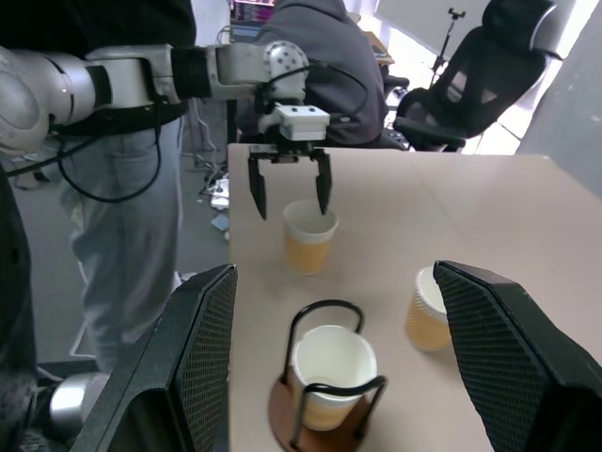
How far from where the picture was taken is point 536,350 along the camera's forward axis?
6.4 centimetres

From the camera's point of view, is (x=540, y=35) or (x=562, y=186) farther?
(x=540, y=35)

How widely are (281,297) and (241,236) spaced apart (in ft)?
0.418

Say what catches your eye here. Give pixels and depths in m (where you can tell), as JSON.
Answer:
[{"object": "grey hoodie", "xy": [315, 42], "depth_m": 0.992}, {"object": "black office chair", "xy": [481, 81]}]

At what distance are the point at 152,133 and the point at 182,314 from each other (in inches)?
24.28

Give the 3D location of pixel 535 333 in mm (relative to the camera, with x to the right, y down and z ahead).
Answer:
(45, 19, 67)

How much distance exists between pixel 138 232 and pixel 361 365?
1.713 feet

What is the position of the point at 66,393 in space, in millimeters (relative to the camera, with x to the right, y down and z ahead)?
(-268, 193, 427)

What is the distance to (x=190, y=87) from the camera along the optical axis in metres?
0.424

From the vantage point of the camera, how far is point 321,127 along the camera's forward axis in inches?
16.23

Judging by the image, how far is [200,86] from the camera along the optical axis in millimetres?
425

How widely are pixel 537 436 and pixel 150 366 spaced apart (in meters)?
0.069

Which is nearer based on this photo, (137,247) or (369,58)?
(137,247)

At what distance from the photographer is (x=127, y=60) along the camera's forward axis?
38.9cm

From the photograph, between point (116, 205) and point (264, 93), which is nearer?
point (264, 93)

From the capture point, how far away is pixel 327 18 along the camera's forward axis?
3.303 feet

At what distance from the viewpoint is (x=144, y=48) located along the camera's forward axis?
40.5 cm

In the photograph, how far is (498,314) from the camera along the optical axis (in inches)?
2.89
